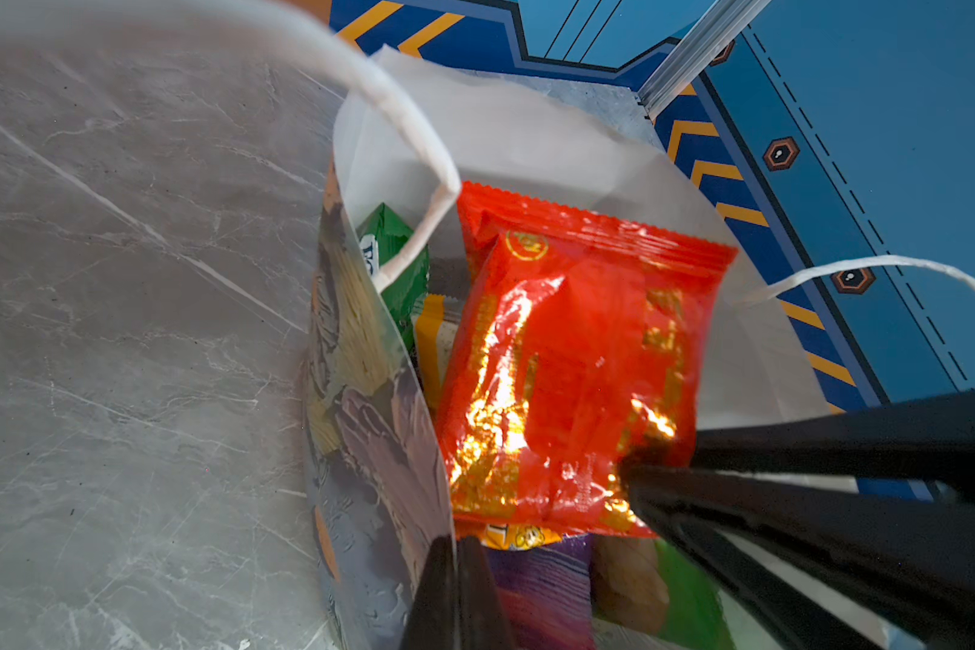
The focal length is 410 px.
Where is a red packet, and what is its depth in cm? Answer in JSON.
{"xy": [574, 368], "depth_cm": 11.5}
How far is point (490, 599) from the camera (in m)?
0.07
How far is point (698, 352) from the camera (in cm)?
11.7
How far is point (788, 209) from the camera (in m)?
0.62
